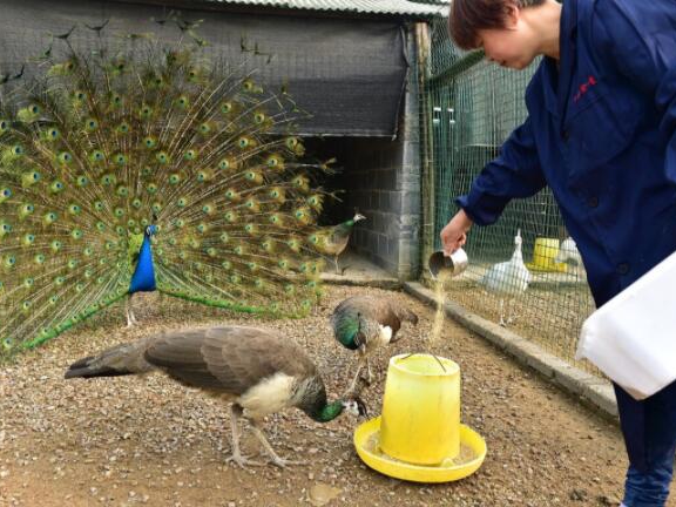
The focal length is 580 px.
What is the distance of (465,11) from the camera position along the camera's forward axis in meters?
1.62

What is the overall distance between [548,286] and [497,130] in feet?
5.21

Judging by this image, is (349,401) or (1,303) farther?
(1,303)

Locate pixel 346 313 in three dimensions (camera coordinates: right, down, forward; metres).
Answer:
(0.06, 0.42, 4.02)

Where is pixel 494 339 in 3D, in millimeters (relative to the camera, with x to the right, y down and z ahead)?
(1364, 751, 5015)

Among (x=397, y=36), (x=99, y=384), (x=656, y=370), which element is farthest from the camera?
(x=397, y=36)

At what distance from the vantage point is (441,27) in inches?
269

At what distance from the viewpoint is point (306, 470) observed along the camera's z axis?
2.96 metres

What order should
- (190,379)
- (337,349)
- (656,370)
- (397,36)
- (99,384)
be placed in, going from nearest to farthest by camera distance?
1. (656,370)
2. (190,379)
3. (99,384)
4. (337,349)
5. (397,36)

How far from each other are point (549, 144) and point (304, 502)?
6.29ft

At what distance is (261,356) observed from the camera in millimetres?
2800

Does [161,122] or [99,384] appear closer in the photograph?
[99,384]

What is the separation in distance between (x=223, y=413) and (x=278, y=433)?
447mm

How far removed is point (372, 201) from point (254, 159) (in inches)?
127

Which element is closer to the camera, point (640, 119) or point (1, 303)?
point (640, 119)

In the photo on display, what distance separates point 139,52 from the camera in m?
6.23

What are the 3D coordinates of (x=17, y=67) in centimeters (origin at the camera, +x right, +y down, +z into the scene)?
(-327, -190, 594)

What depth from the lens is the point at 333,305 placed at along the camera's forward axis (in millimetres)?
6181

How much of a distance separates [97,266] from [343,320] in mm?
2345

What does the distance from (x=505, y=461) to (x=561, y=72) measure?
215cm

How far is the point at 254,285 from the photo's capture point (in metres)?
5.43

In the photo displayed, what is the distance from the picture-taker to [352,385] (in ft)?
12.3

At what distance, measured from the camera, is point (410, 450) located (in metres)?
2.75
